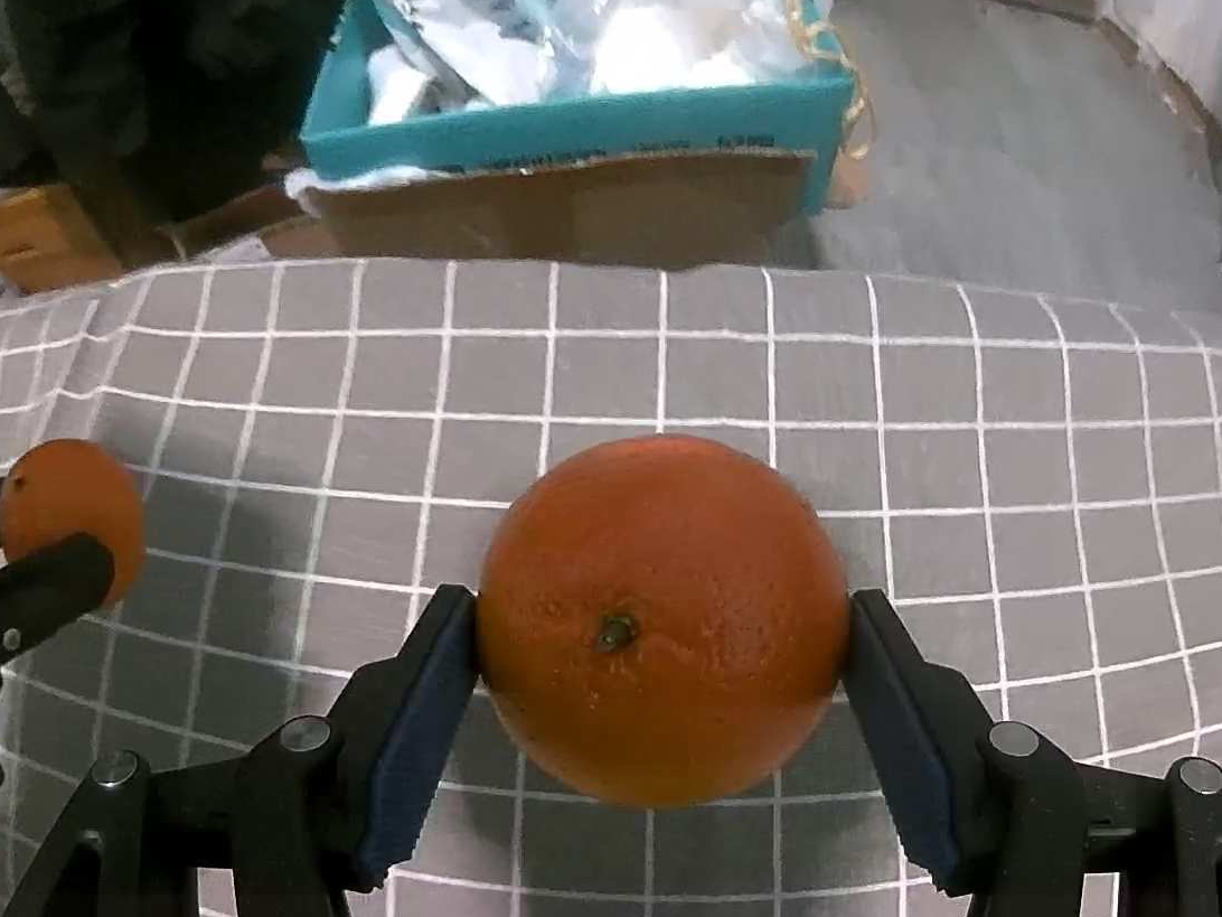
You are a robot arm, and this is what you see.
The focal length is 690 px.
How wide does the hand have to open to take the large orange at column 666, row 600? About 59 mm.
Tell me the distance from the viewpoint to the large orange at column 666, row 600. About 95 mm.
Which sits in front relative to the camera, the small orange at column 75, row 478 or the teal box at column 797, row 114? The small orange.
